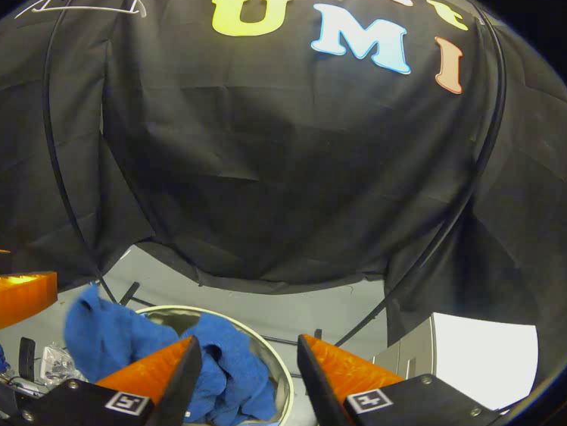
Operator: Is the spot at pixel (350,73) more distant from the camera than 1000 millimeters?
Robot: No.
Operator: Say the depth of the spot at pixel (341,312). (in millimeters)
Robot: ~1002 millimeters.
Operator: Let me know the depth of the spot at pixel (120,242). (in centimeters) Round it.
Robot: ~87 centimeters.
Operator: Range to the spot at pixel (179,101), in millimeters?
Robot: ~649 millimeters.
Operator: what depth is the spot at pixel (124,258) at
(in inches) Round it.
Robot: ~38 inches.
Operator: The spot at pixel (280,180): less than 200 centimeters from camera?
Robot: Yes.
